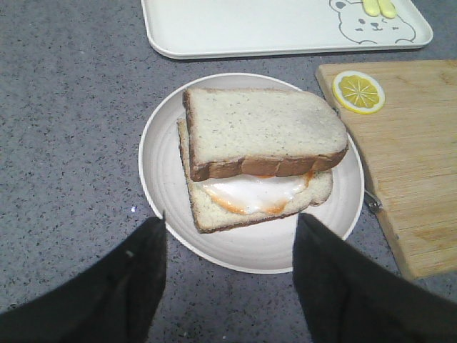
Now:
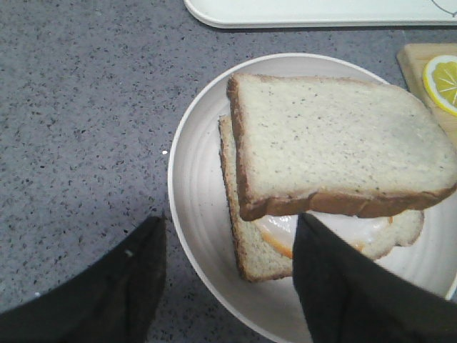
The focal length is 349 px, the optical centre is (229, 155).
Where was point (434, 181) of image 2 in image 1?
[328, 149]
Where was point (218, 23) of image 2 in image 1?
[176, 55]
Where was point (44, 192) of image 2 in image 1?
[43, 181]
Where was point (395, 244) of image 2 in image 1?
[311, 201]
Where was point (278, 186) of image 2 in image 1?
[216, 155]
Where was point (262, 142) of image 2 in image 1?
[206, 130]
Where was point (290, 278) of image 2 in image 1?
[236, 233]
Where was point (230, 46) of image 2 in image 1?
[186, 72]
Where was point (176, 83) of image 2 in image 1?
[144, 100]
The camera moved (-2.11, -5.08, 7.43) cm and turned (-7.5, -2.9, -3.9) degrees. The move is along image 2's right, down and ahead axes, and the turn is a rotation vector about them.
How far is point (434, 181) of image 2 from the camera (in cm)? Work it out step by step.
In image 1: (328, 149)
Lens distortion: small
Corrected for the turn = (328, 149) rotated by (7.5, 2.9, 3.9) degrees = (350, 110)
Disparity in x = 350 - 434 = -84 px
Pixels from centre = 350 - 229 = 121 px
Depth = (focal length · move right - pixels from centre · move ahead) / disparity = (349 · (-2.11) - 121 · 7.43) / (-84) = (-736.39 - 899.03) / (-84) = -1635.42 / (-84) = 19.5 cm
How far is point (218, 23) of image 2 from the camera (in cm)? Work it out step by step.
In image 1: (176, 55)
Lens distortion: small
Corrected for the turn = (176, 55) rotated by (7.5, 2.9, 3.9) degrees = (201, 1)
Disparity in y = 1 - 23 = -22 px
Pixels from centre = 1 - 155 = -154 px
Depth = (focal length · move down - pixels from centre · move ahead) / disparity = (349 · (-5.08) - (-154) · 7.43) / (-22) = (-1772.92 - (-1144.22)) / (-22) = -628.7 / (-22) = 28.6 cm
